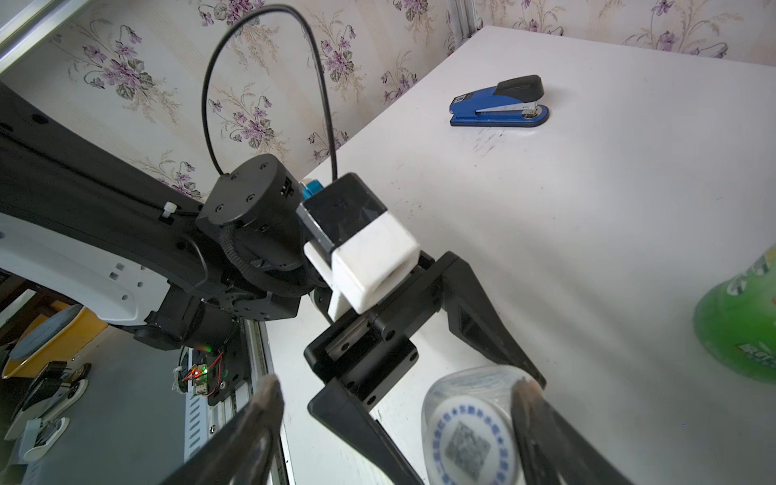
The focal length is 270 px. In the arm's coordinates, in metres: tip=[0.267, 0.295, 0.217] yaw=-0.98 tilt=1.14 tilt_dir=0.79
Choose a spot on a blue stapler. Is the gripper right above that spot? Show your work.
Blue stapler: at (502, 105)
Where the gripper would land: (484, 434)
Offset right in the image ≈ 0.108 m
Offset up in the image ≈ 0.391 m
Image right, in the arm's axes = (cos(yaw), sin(yaw)) = (cos(-0.98), sin(-0.98)) = (0.557, -0.830)
Image up, in the arm's axes = (-sin(yaw), cos(yaw)) = (0.830, 0.557)
Move = offset right × image right + offset up × image up = 0.108 × (0.557, -0.830) + 0.391 × (0.830, 0.557) = (0.385, 0.128) m
Goal = tip + move = (0.267, 0.295) + (0.385, 0.128) = (0.652, 0.423) m
Distance to move = √(0.385² + 0.128²) = 0.406 m
Lined up (within 0.02 m)? 0.406 ≥ 0.02, so no
